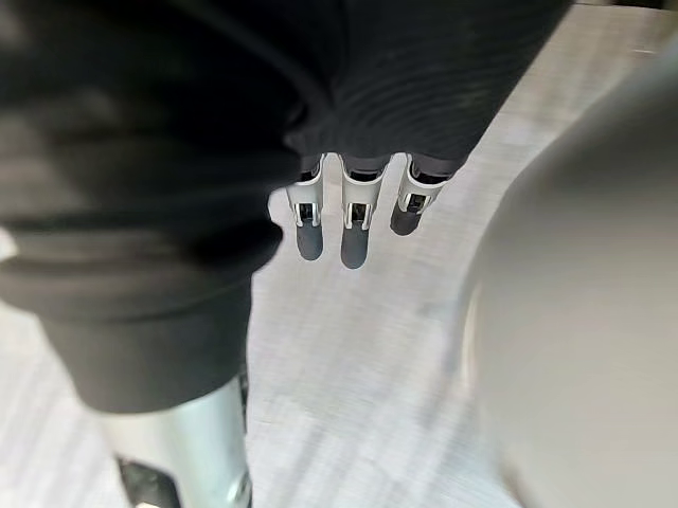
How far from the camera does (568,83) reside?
0.53 m

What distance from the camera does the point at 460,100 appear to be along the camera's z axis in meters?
0.07

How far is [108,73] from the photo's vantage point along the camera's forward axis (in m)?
0.04

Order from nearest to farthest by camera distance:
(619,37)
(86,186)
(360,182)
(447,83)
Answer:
(86,186), (447,83), (360,182), (619,37)

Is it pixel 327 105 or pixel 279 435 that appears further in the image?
pixel 279 435

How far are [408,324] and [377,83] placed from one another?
54.2 cm

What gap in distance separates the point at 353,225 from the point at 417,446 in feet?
1.65

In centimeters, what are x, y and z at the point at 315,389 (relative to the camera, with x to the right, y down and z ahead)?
(-3.0, 23.9, 62.3)

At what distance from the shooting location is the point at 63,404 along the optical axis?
980 millimetres

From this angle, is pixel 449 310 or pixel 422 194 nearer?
pixel 422 194

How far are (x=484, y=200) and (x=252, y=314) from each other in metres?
0.52

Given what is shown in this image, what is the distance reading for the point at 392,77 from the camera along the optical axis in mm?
63

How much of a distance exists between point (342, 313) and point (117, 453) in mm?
582

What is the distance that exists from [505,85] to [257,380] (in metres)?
0.70

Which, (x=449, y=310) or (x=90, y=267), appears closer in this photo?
(x=90, y=267)

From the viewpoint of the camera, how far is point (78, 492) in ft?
2.86

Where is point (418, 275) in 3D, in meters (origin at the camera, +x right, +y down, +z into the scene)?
(0.160, 0.015, 0.579)

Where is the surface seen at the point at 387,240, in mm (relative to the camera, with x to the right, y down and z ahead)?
(109, -52, 616)

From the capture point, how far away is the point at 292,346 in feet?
2.17

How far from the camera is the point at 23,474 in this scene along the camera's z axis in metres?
1.01

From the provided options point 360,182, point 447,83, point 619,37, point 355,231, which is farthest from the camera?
point 619,37

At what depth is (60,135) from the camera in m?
0.04

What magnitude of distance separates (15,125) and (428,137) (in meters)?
0.08
